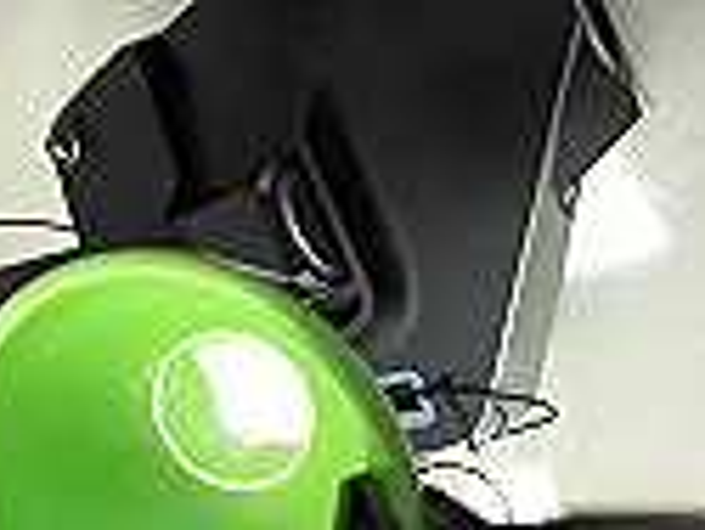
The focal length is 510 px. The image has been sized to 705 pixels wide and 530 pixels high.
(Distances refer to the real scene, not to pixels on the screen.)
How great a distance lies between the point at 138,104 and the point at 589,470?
79.6cm

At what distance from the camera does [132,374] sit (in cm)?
16.6

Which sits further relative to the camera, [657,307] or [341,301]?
[657,307]

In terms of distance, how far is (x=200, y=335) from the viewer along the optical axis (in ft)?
0.542

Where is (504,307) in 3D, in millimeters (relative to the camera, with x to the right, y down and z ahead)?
(122, 34, 425)

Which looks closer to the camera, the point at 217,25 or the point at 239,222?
the point at 239,222

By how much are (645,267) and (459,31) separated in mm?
425

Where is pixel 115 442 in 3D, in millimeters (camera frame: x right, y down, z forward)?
(-78, 59, 162)

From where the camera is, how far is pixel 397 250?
0.455 meters

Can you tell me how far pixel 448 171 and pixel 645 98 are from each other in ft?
0.598

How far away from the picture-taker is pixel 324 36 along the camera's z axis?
0.464 meters

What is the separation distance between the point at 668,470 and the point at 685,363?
15.9cm

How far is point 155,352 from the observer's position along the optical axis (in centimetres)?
16.6

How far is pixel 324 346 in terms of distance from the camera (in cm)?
11.9

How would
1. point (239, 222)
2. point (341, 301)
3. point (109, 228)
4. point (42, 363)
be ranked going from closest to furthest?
1. point (42, 363)
2. point (239, 222)
3. point (341, 301)
4. point (109, 228)

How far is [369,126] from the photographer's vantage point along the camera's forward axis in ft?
1.491

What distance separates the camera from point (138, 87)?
1.966ft

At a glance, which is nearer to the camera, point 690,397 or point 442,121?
point 442,121

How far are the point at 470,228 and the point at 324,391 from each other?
0.301 metres

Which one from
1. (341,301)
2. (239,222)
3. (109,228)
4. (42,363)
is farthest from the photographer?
(109,228)

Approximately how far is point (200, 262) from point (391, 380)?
1.211 ft

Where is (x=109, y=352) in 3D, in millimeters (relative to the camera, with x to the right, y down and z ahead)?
(-77, 28, 156)

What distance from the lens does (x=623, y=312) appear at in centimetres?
69.6
